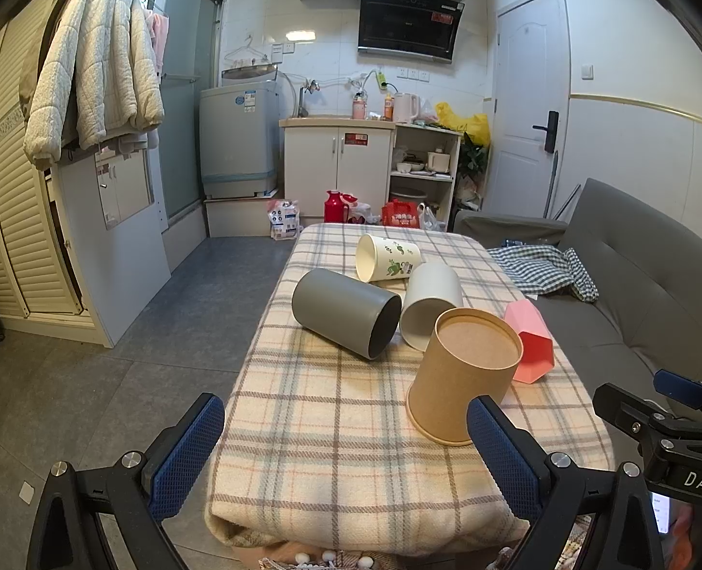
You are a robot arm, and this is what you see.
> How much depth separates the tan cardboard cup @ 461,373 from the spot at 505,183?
160.0 cm
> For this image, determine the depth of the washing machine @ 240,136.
163.8 cm
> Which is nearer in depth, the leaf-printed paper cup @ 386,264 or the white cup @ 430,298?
the white cup
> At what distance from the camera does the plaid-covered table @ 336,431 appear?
22.2 cm
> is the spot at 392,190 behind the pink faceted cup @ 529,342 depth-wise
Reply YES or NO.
YES
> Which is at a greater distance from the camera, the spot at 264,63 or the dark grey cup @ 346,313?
the spot at 264,63
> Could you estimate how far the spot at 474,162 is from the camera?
191.9 cm
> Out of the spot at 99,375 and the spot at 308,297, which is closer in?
the spot at 308,297
